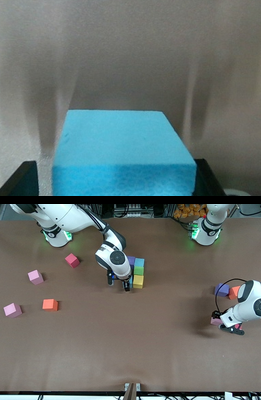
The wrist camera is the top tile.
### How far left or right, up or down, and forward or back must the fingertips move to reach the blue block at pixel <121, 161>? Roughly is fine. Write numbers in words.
Right one centimetre, up three centimetres, back five centimetres

